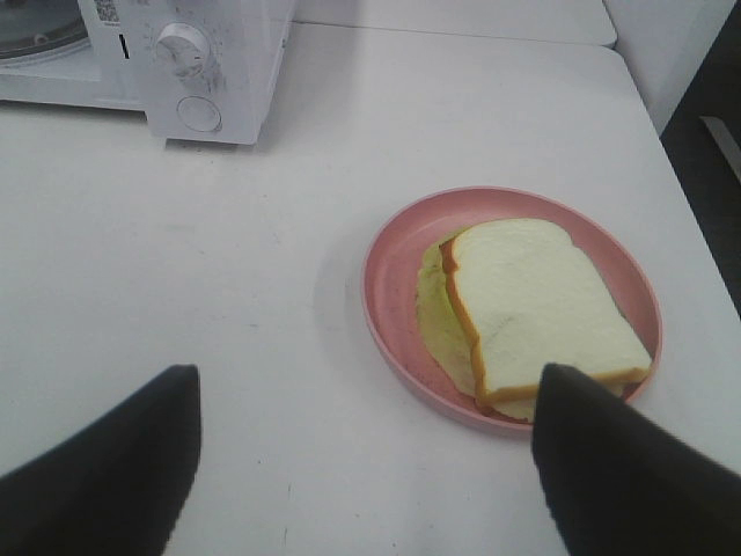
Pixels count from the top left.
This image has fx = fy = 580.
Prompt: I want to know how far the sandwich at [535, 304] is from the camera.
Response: I'd estimate 38 centimeters.

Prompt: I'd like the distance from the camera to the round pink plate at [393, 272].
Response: Somewhere near 44 centimeters.

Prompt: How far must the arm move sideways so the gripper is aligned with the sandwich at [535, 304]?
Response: Close to 11 centimeters right.

